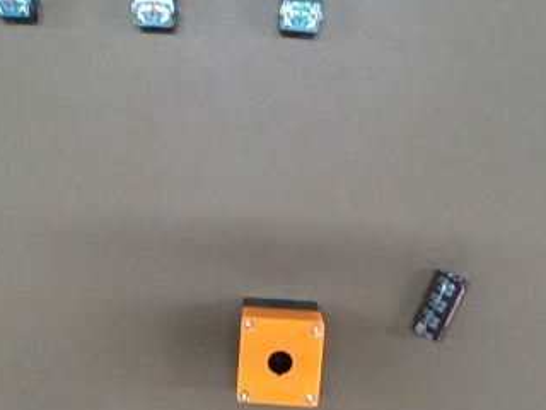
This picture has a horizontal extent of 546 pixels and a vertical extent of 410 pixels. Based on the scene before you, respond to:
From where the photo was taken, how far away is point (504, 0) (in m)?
0.60

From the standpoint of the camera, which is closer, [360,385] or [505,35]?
[505,35]

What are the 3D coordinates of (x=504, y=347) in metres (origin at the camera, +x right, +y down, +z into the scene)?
(0.223, 0.138, 0.649)

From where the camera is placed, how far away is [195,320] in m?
0.64

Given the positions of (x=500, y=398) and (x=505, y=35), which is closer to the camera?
(x=505, y=35)

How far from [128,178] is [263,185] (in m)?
0.13

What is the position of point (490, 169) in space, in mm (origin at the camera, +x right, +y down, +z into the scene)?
(200, -32, 621)

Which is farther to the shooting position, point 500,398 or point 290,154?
point 500,398

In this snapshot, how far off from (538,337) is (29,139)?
0.52 meters

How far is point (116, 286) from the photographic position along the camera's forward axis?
0.63m

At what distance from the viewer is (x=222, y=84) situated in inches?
23.68

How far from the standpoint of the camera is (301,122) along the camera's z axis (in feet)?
2.00

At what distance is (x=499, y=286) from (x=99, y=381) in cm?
39.8

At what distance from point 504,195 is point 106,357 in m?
0.41

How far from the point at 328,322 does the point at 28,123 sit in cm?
34.0

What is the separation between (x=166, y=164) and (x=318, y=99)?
0.15 m

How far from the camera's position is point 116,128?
60.6 centimetres

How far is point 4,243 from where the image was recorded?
0.62m

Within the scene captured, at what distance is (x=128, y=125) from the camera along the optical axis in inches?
23.83

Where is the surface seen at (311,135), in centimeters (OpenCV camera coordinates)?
(3.5, -6.4, 61.1)

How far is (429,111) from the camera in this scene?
24.04 inches
